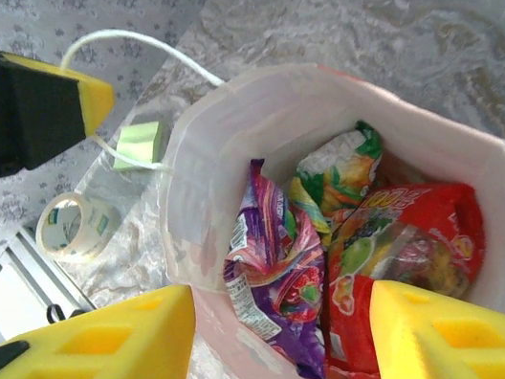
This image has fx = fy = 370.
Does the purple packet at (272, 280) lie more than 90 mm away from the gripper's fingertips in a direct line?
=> Yep
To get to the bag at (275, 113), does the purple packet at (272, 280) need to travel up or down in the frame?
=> Up
